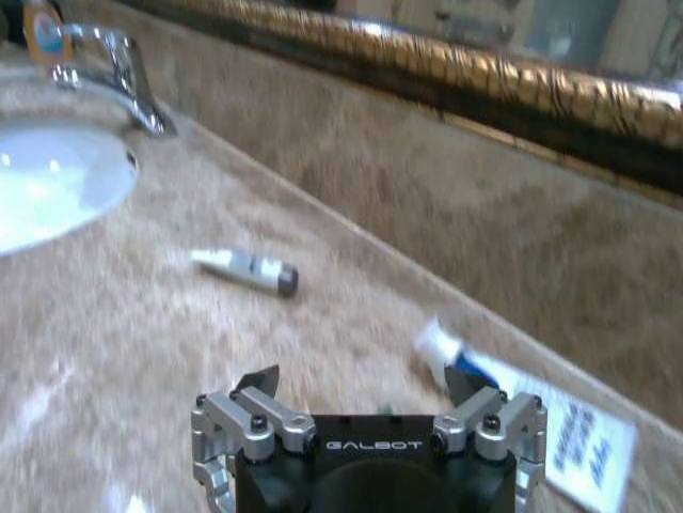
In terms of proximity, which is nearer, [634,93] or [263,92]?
[634,93]

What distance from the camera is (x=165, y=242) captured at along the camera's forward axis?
0.405m

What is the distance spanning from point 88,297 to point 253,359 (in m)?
0.178

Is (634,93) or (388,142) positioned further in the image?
(388,142)

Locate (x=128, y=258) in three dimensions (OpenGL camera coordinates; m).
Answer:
(-0.236, 0.005, -0.380)

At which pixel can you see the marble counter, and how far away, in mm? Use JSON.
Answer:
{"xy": [160, 354], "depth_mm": 295}

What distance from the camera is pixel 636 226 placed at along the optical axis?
25.2 cm

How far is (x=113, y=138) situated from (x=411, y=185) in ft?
1.858

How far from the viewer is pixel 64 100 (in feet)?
2.571

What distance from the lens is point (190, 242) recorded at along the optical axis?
40.8 centimetres

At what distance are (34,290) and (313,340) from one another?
278mm

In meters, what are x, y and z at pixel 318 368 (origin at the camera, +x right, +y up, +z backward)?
(-0.022, -0.066, -0.297)

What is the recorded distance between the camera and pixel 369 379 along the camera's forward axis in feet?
0.956

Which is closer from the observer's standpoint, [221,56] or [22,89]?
[221,56]

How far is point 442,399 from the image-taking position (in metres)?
0.284

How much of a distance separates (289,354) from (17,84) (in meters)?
0.951

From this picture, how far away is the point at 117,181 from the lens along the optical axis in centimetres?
51.3

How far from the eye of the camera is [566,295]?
29.7cm
